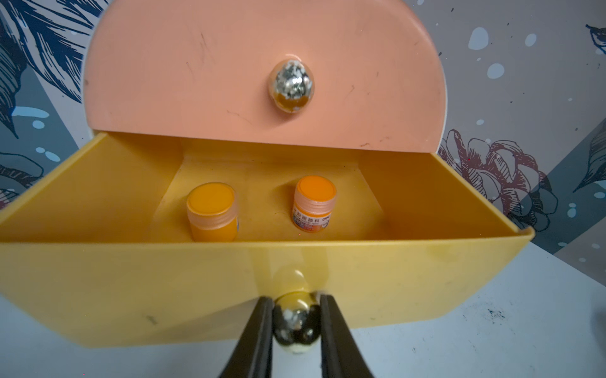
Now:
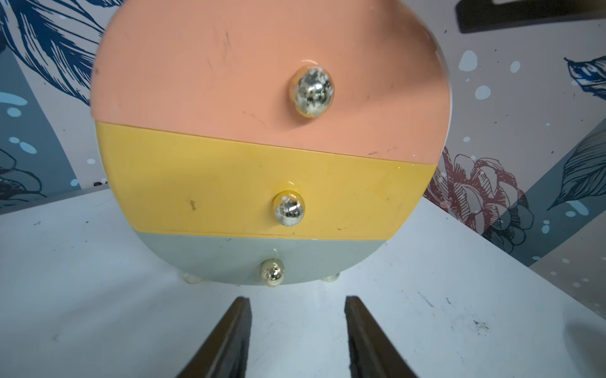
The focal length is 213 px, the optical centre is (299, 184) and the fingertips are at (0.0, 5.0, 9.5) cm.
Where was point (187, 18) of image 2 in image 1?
[165, 19]
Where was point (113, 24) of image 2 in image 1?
[97, 35]
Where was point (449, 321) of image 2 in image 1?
[461, 310]
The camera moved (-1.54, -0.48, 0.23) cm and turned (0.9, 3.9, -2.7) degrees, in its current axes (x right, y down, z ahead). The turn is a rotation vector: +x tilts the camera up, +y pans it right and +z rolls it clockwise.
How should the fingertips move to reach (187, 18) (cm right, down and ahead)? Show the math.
Same point in image 1: (165, 19)
Lens distortion: small
With the camera's turn undone = (165, 19) rotated by (-0.9, -3.9, 2.7) degrees = (154, 10)
Parallax in x = 154 − 187 = -33 px
Pixels from centre = 154 − 299 = -145 px
Depth = (focal length × move right − pixels from centre × move ahead) ÷ parallax = (213 × (-1.54) − (-145) × 0.23) ÷ (-33) = (-328.02 − (-33.35)) ÷ (-33) = -294.67 ÷ (-33) = 8.9 cm
Right of the camera ≈ -4.7 cm
Down from the camera ≈ -6.6 cm
From the fingertips = (right, down, depth) − fingertips = (-4.7, -6.6, 8.9) − (0.0, 5.0, 9.5) = (-4.7, -11.6, -0.6) cm
Would closing now pinch that exact spot? no
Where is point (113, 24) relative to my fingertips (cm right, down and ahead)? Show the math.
Same point in image 1: (97, 35)
Lens distortion: small
With the camera's turn undone = (97, 35) rotated by (-0.9, -3.9, 2.7) degrees = (78, 20)
Parallax in x = 78 − 113 = -35 px
Pixels from centre = 78 − 299 = -221 px
Depth = (focal length × move right − pixels from centre × move ahead) ÷ parallax = (213 × (-1.54) − (-221) × 0.23) ÷ (-35) = (-328.02 − (-50.83)) ÷ (-35) = -277.19 ÷ (-35) = 7.9 cm
Right of the camera ≈ -6.9 cm
Down from the camera ≈ -5.6 cm
From the fingertips = (right, down, depth) − fingertips = (-6.9, -5.6, 7.9) − (0.0, 5.0, 9.5) = (-6.9, -10.6, -1.6) cm
Would closing now pinch that exact spot? no
